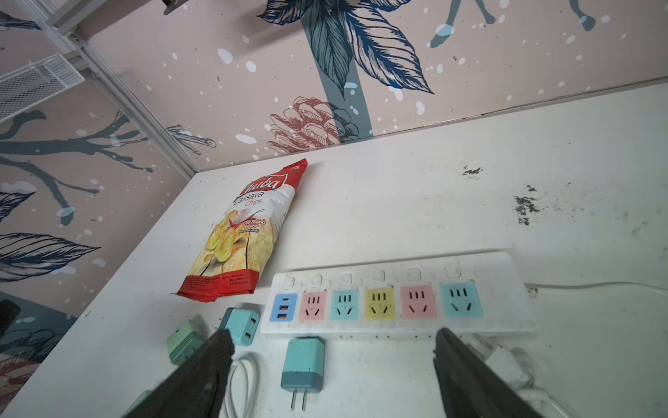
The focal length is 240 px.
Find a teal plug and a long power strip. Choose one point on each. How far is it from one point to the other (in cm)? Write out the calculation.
Teal plug: at (304, 356), depth ≈ 26.5 cm
Long power strip: at (397, 299), depth ≈ 26.5 cm
Offset in the image plane ≈ 12.1 cm
Depth offset = 26.5 − 26.5 = 0.0 cm
Straight-line distance = √(offset in the image plane² + depth offset²) = √(12.1² + 0.0²) = 12.1 cm
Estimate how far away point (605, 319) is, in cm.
21.7
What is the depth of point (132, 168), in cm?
67.3
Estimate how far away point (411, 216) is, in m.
0.366
